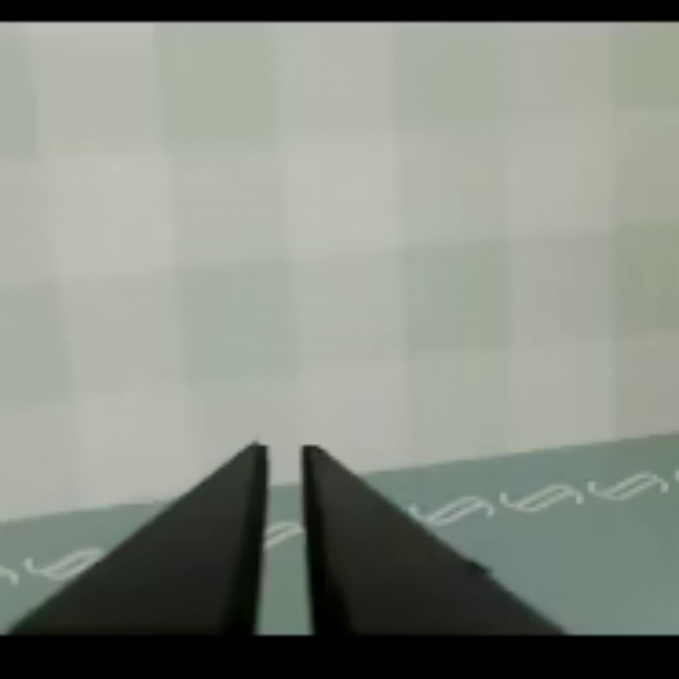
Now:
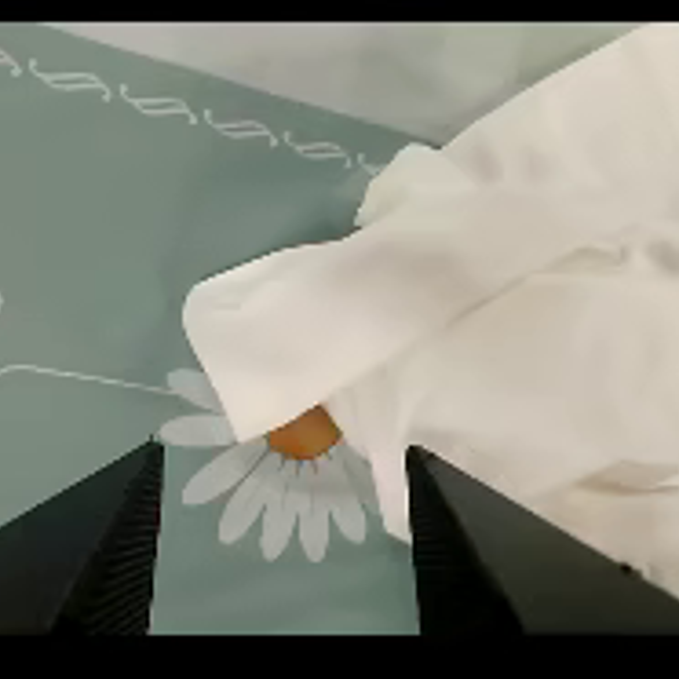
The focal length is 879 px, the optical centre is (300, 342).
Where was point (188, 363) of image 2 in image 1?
out of view
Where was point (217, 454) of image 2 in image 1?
out of view
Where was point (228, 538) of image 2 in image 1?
out of view
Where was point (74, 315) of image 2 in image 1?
out of view
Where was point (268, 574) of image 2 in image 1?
out of view
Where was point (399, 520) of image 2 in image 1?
out of view
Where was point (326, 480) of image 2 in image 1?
out of view
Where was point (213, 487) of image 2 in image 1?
out of view
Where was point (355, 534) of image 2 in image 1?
out of view
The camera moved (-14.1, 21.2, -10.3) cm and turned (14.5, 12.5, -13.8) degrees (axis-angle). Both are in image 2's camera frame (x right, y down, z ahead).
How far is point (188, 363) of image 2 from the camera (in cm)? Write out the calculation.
Same point in image 1: out of view, so can't triangulate
Depth ≈ 35.5 cm
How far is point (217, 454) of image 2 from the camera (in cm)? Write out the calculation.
Same point in image 1: out of view, so can't triangulate
Depth ≈ 35.8 cm
